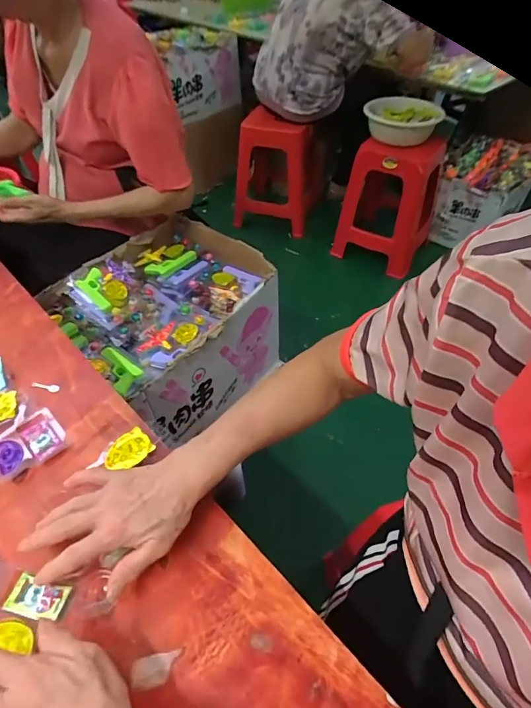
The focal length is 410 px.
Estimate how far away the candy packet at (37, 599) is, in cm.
37.5
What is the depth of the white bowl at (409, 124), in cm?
155.8
